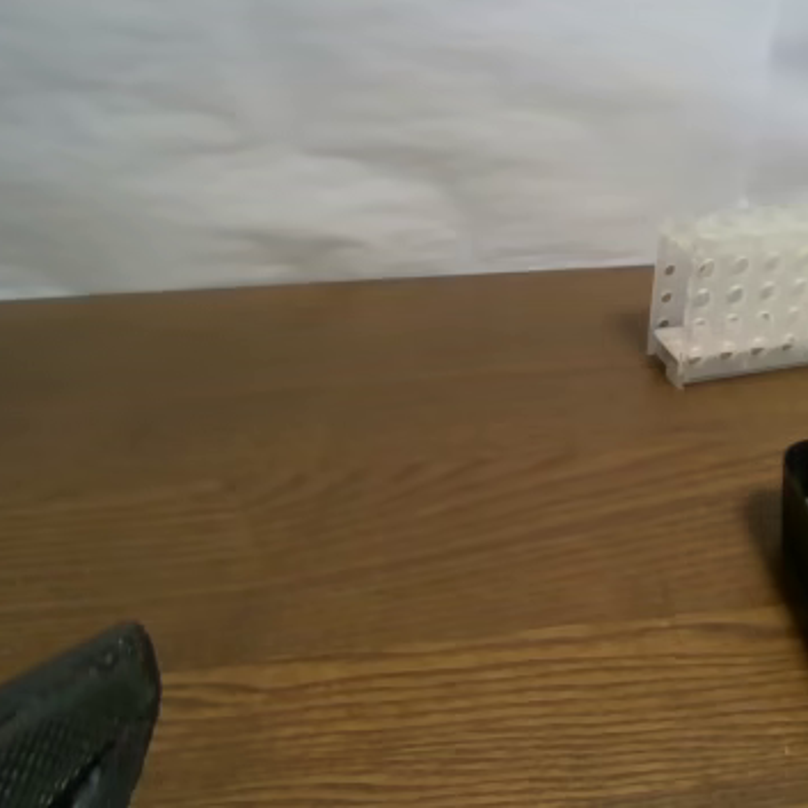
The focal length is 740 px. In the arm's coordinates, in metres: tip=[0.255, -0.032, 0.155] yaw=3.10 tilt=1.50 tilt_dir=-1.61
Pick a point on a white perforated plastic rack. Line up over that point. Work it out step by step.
White perforated plastic rack: at (790, 282)
Spot straight below the gripper: below the image
Gap right in the image ≈ 0.147 m
Gap up in the image ≈ 0.377 m
Image right, in the arm's axes = (cos(yaw), sin(yaw)) = (cos(3.10), sin(3.10)) = (-0.999, 0.042)
Image up, in the arm's axes = (-sin(yaw), cos(yaw)) = (-0.042, -0.999)
Move = gap right * image right + gap up * image up = 0.147 * (-0.999, 0.042) + 0.377 * (-0.042, -0.999) = (-0.163, -0.370) m
Target = tip + move = (0.255, -0.032) + (-0.163, -0.370) = (0.092, -0.402) m
Distance to move = sqrt((-0.163)^2 + (-0.370)^2) = 0.404 m
Lined up to begin with (within 0.02 m)? 0.404 >= 0.02, so no
